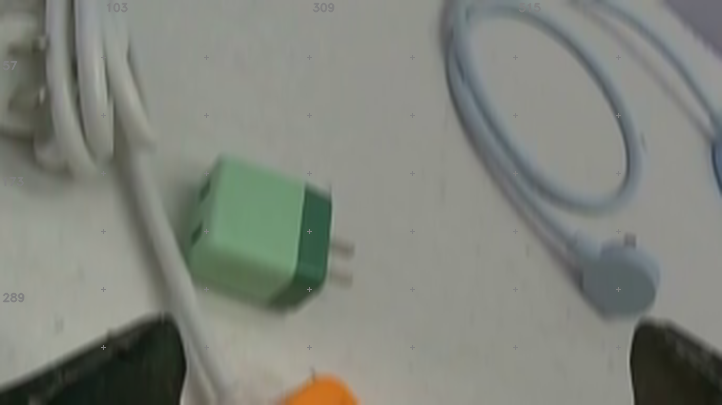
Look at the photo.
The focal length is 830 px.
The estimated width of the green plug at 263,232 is 50mm.
